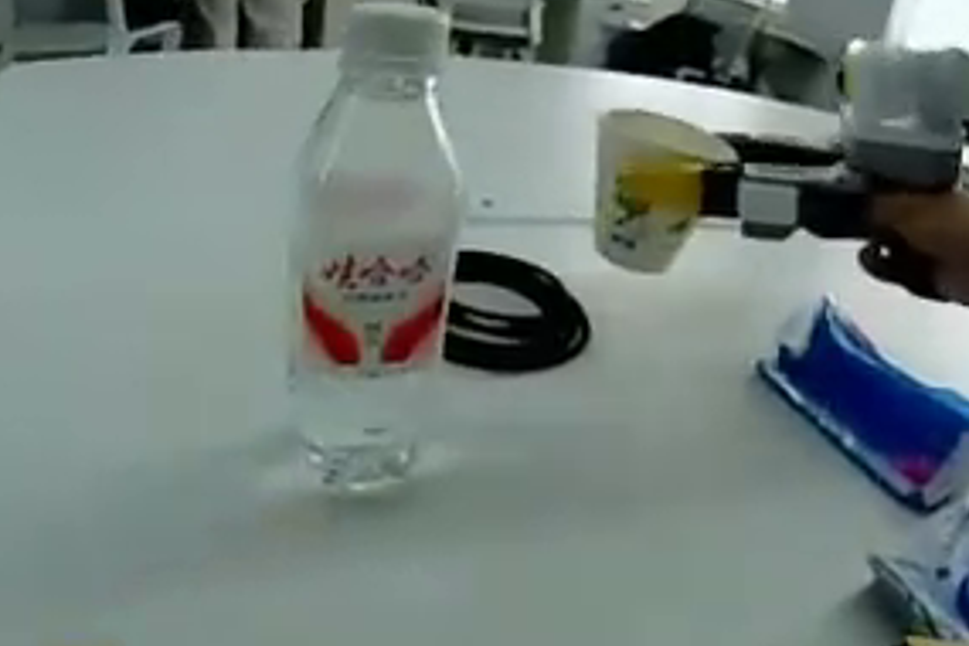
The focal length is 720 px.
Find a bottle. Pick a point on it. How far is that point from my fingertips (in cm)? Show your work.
Where the fingertips would meet: at (475, 633), depth ≈ 12.4 cm
Bottle: at (375, 171), depth ≈ 20.3 cm
Ahead = object depth - fingertip depth = 20.3 - 12.4 = 7.9 cm
Right of the fingertips ≈ -3.0 cm
Down from the fingertips ≈ -10.4 cm
Straight-line distance = sqrt(ahead^2 + right^2 + down^2) = sqrt(7.9^2 + (-3.0)^2 + (-10.4)^2) = 13.4 cm
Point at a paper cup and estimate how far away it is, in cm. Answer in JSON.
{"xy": [657, 161], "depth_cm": 36.8}
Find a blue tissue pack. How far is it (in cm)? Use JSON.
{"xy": [919, 436], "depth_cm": 33.2}
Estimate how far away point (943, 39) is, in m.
2.17
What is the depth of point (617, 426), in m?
0.33
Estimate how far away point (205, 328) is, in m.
0.35
